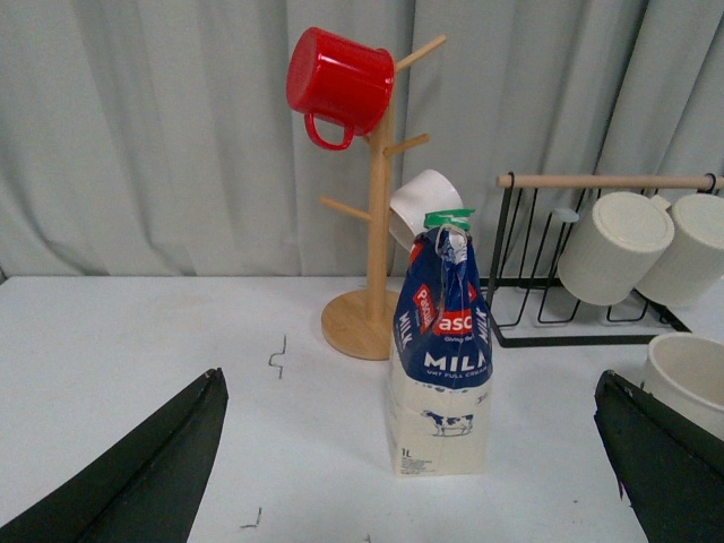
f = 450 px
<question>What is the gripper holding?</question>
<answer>The gripper isn't holding anything.</answer>
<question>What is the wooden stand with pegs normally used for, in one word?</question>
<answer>Hanging</answer>
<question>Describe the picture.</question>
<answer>A milk carton stands on a white table in front of a wooden mug tree with a red mug and a white mug, beside a black wire rack holding white cups, with the dark gripper fingers at the lower edges.</answer>
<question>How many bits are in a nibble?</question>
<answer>Four bits</answer>
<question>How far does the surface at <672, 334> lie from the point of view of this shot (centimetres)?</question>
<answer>39.3 cm</answer>
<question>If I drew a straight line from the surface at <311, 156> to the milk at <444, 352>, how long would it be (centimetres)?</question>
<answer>30.5 cm</answer>
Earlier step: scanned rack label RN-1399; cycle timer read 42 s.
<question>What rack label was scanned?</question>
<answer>The scanned rack label was RN-1399.</answer>
